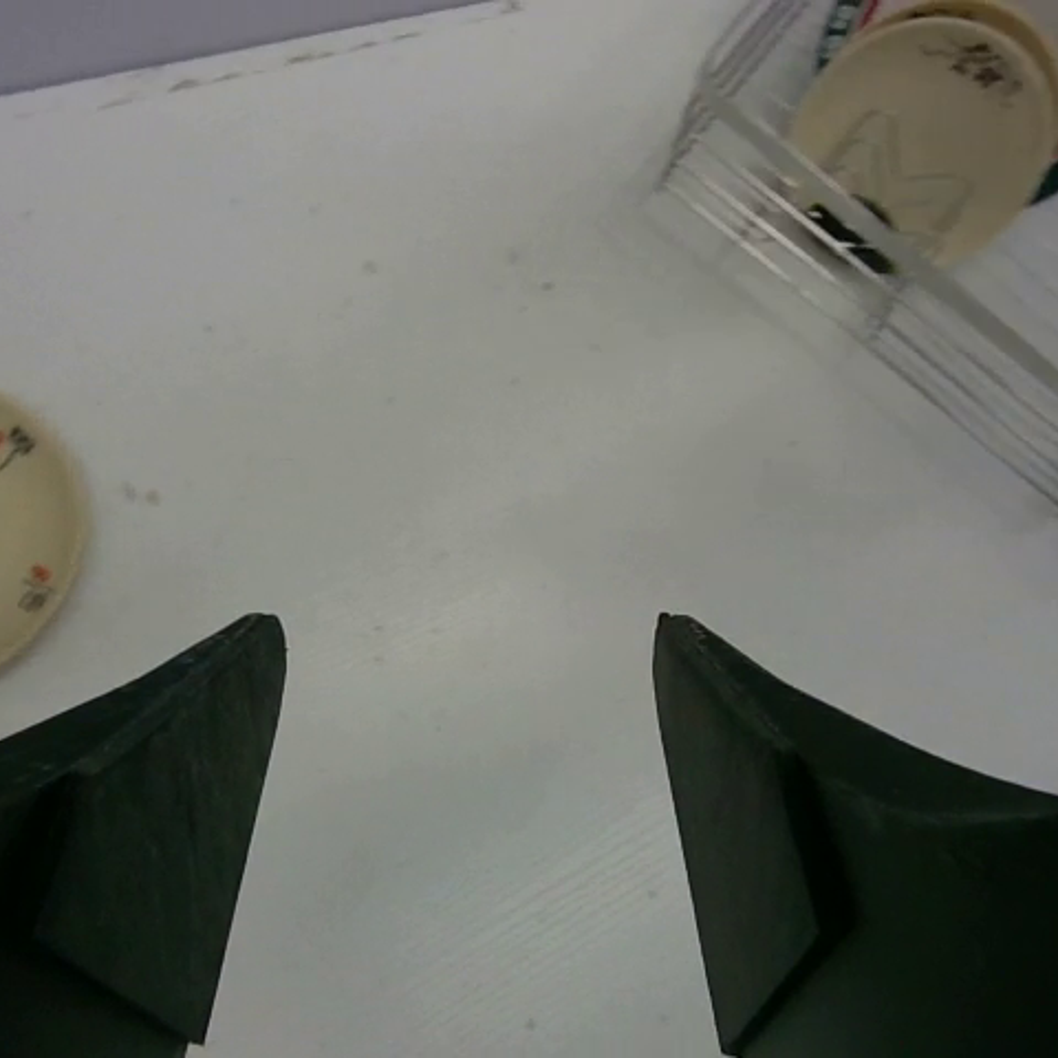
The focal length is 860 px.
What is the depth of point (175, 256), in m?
0.455
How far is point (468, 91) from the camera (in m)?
0.544
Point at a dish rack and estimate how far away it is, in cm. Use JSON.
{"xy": [1054, 342], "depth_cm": 62.7}
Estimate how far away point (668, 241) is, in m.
0.554
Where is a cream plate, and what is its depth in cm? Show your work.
Pixel: (931, 115)
Opposite edges: (848, 45), (1030, 199)
Apparent span = √((1030 − 848)² + (199 − 45)²) = 238 px
Actual span ≈ 14.7 cm
Distance from the camera = focal length × actual span ÷ apparent span = 860 × 14.7 ÷ 238 = 53.1 cm
